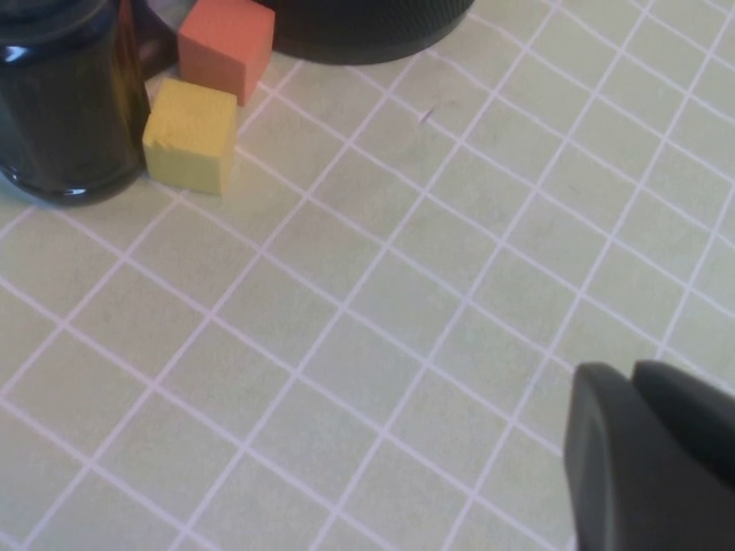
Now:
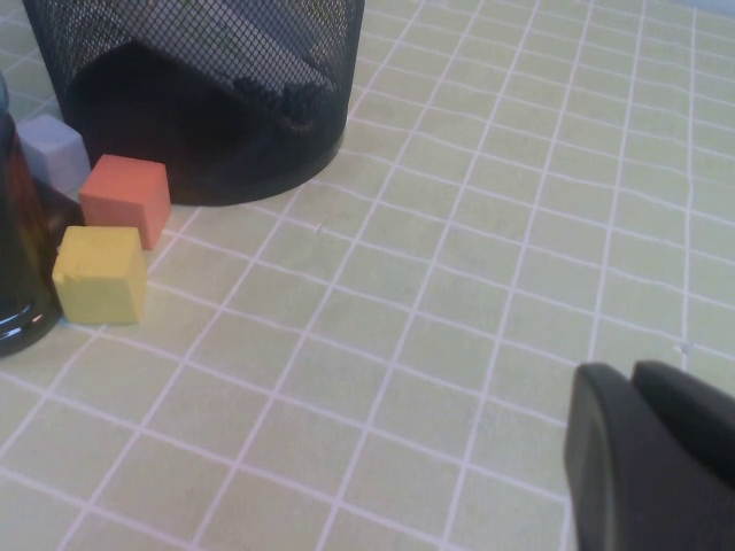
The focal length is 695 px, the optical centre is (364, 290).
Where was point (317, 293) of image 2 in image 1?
[407, 199]
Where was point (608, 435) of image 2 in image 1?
on the gripper
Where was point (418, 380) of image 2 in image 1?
[488, 323]
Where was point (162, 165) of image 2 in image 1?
[272, 13]
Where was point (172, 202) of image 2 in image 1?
[273, 49]
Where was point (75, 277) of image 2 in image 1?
[165, 145]
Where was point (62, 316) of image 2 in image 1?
[145, 171]
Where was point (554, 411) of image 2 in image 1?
hidden
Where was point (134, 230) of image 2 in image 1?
[233, 98]
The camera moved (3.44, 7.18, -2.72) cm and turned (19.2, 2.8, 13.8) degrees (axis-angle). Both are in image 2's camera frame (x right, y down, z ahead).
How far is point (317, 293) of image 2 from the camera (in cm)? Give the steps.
Match in image 1: (407, 199)
Lens distortion: small
Without the rotation = (407, 199) rotated by (-19.2, -2.8, -13.8) degrees = (378, 428)
Disparity in y = 428 - 293 = 135 px
Pixels from centre = 428 - 290 = 138 px
Depth = (focal length * move down - pixels from centre * move ahead) / disparity = (695 * 7.18 - 138 * (-2.72)) / 135 = (4990.1 - (-375.36)) / 135 = 5365.46 / 135 = 39.7 cm
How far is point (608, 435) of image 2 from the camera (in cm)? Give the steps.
Match in image 1: it moves with the camera, so can't triangulate
Depth by eye ≈ 9.5 cm
